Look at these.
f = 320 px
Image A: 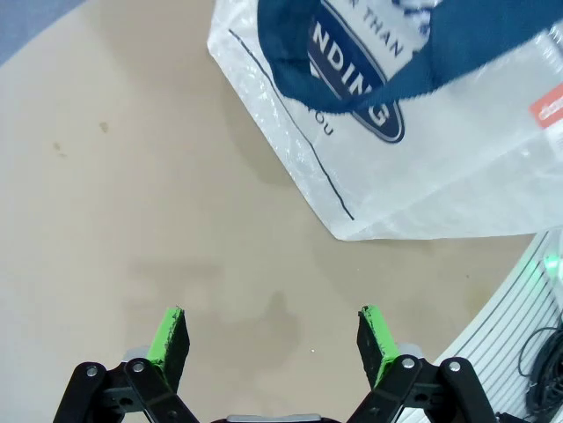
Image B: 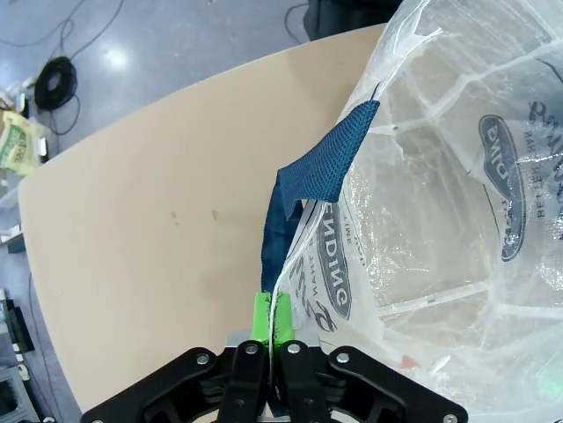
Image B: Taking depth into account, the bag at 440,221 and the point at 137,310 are 42.1 centimetres apart.
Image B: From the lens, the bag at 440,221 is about 34.8 centimetres away.
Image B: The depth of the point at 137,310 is 41.7 centimetres.
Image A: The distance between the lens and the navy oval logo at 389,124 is 18.1 centimetres.
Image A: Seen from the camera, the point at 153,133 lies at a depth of 28.9 centimetres.
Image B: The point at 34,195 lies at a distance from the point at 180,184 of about 29.9 centimetres.
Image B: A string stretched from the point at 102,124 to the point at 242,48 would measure 82.4 centimetres.
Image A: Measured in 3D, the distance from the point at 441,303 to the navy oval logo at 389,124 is 25.0 centimetres.
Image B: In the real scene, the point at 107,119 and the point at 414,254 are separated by 163.3 centimetres, point to point.
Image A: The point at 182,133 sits 29.3 centimetres from the camera.
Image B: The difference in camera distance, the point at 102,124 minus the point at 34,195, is 102.5 centimetres.
